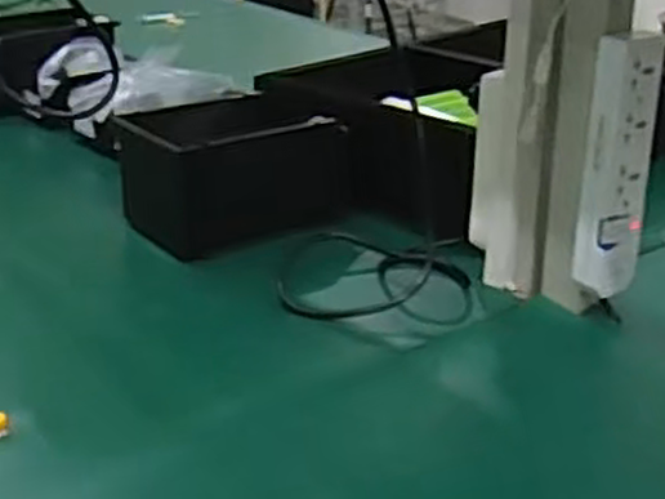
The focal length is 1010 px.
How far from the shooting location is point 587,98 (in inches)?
32.23

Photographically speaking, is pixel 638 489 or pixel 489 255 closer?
pixel 638 489

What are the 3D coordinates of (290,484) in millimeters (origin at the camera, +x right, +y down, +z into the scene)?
(-29, 158, 710)

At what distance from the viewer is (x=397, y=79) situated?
115.6cm

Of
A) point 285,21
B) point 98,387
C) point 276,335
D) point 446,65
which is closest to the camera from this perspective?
point 98,387

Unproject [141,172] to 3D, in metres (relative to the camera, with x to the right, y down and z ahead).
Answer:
(-0.194, -0.079, 1.019)

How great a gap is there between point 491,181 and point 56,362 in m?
0.410

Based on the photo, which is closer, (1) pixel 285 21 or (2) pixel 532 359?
(2) pixel 532 359

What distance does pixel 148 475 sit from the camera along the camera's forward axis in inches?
27.95

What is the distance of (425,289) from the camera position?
3.010ft

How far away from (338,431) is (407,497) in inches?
3.84

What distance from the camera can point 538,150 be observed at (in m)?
0.877

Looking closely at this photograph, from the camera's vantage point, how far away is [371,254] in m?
1.001

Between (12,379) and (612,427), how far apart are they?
45.0 cm

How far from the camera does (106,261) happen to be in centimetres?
101.8

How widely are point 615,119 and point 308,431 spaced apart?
1.126 feet

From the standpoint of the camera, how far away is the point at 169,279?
95.9cm

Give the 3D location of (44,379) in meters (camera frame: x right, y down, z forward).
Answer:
(-0.220, 0.098, 0.787)

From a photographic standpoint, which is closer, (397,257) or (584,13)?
(584,13)

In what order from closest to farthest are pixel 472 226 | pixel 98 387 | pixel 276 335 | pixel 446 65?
pixel 98 387 < pixel 276 335 < pixel 472 226 < pixel 446 65

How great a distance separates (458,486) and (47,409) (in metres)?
0.303

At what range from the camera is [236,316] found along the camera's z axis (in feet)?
2.911

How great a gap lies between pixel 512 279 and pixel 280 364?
24.5 cm
